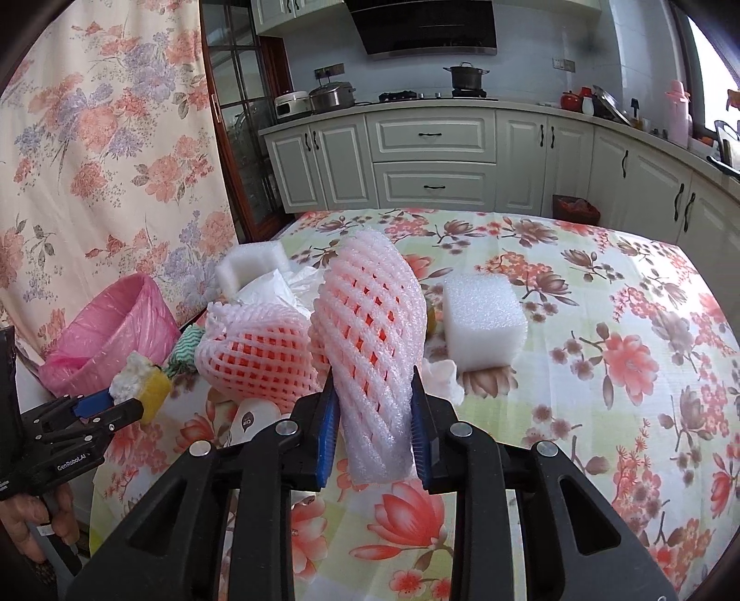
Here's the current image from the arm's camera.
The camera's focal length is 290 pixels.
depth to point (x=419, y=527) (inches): 6
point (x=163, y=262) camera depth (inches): 21
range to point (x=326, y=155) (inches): 64
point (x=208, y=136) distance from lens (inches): 22
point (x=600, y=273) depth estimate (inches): 11
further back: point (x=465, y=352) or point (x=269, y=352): point (x=465, y=352)
